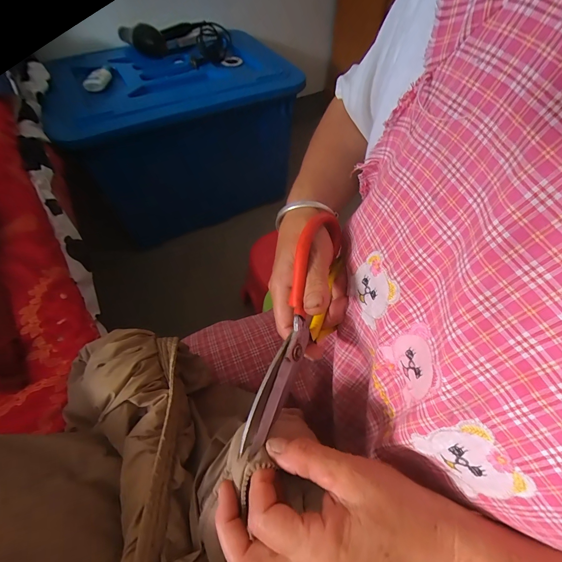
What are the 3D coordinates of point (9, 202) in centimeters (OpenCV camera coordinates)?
(-44.1, -12.7, 49.3)

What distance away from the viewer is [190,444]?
0.261 metres

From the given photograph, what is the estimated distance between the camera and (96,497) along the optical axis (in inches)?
9.60

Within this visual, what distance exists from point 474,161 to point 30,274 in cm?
52.7

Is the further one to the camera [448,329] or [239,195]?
[239,195]

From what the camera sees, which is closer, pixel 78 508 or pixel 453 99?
pixel 453 99

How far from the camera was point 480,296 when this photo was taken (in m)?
0.160

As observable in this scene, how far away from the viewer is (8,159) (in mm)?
563

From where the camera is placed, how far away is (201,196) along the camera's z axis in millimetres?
1209

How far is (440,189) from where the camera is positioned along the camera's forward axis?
0.191 m

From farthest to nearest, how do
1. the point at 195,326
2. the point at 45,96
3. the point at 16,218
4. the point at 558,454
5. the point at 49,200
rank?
1. the point at 195,326
2. the point at 45,96
3. the point at 49,200
4. the point at 16,218
5. the point at 558,454

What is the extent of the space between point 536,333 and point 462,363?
0.037 meters

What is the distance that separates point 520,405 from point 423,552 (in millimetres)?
99

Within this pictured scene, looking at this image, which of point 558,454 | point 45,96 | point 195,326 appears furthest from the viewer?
point 195,326

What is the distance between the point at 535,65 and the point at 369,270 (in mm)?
144

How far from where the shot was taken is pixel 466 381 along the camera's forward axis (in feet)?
0.553

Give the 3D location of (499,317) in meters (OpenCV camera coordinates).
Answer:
(0.113, 0.019, 0.157)

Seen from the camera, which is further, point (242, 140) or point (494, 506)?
point (242, 140)

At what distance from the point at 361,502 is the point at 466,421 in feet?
0.249

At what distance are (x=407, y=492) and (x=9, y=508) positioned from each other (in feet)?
0.870

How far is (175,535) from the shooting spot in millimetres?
224

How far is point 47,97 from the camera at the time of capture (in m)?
0.779

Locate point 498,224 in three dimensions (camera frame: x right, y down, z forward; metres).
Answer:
(0.109, -0.028, 0.152)
